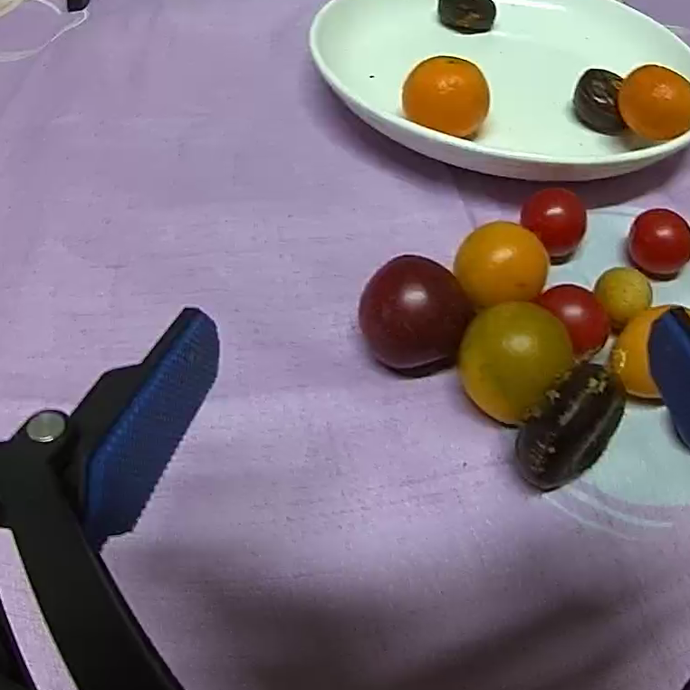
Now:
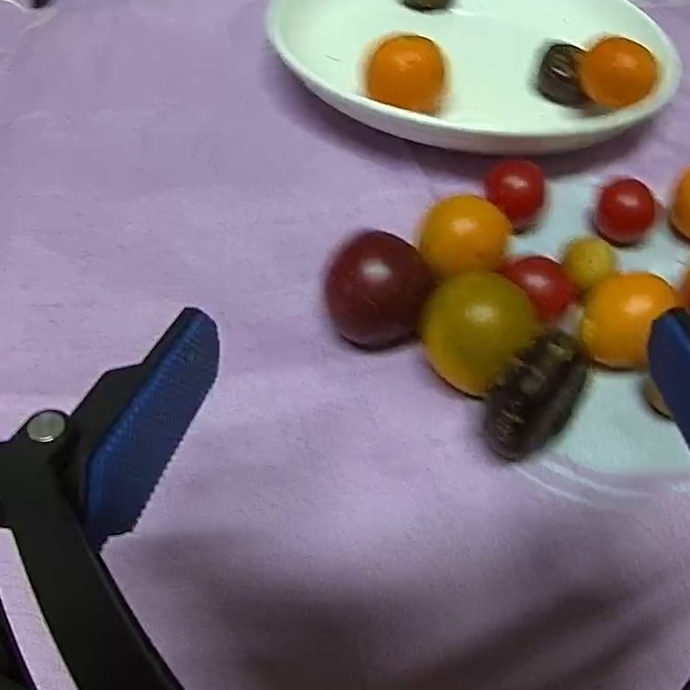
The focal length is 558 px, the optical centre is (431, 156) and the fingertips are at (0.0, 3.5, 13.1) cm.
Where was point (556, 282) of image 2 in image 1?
[591, 313]
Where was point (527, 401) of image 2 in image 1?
[561, 431]
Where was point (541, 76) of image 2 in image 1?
[581, 103]
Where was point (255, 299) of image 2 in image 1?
[290, 318]
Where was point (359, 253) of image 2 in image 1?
[398, 278]
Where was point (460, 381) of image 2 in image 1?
[495, 410]
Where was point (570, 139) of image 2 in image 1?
[609, 168]
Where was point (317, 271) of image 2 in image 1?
[355, 294]
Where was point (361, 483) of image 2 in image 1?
[386, 502]
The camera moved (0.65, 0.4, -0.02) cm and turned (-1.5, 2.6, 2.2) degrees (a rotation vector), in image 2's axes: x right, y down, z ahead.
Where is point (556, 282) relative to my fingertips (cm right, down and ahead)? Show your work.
Match in image 1: (591, 313)
Lens distortion: too large to triangulate
Depth ≈ 19.5 cm
Right of the camera ≈ 4.5 cm
Down from the camera ≈ 4.6 cm
Offset = (right, down, depth) − fingertips = (4.5, 4.6, 19.5) − (0.0, 3.5, 13.1) = (4.5, 1.1, 6.4) cm
Would closing now pinch that exact spot? no
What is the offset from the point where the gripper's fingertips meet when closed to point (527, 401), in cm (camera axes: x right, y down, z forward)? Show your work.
Match in image 1: (561, 431)
Lens distortion: too large to triangulate
Depth ≈ 14.2 cm
Right of the camera ≈ 2.7 cm
Down from the camera ≈ 6.8 cm
Offset = (right, down, depth) − fingertips = (2.7, 6.8, 14.2) − (0.0, 3.5, 13.1) = (2.7, 3.3, 1.1) cm
Would closing now pinch that exact spot? no
